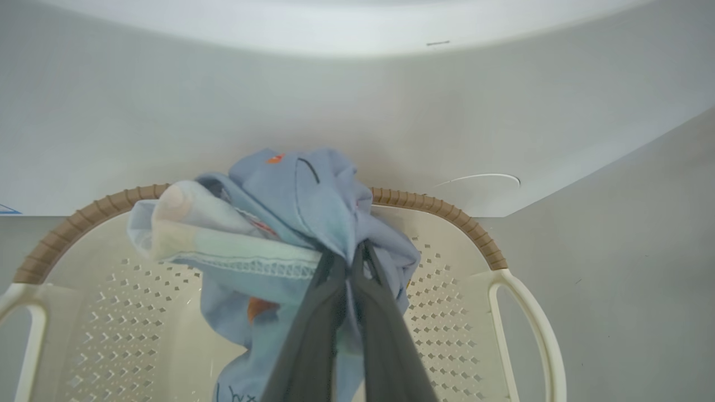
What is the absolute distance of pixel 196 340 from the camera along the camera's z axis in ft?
0.82

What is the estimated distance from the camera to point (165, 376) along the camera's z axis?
235 mm

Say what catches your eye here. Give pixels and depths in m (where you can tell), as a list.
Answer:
- fabric (279, 223)
- basket (474, 234): 0.203 m

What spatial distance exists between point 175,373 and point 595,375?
18.79 inches

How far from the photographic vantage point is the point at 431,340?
25.3 cm

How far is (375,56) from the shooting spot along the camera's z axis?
0.398 feet

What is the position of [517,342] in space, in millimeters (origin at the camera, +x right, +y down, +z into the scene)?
(192, 177, 324)

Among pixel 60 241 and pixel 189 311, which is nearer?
pixel 60 241

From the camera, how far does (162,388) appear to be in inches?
9.07

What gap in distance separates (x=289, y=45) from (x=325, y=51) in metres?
0.02

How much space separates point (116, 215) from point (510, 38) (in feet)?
0.75

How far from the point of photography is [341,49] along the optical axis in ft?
0.39

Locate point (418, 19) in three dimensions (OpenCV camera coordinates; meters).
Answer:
(0.027, -0.077, 0.118)

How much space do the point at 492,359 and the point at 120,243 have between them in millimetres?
265

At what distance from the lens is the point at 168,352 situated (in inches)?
9.53

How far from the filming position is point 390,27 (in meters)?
0.12
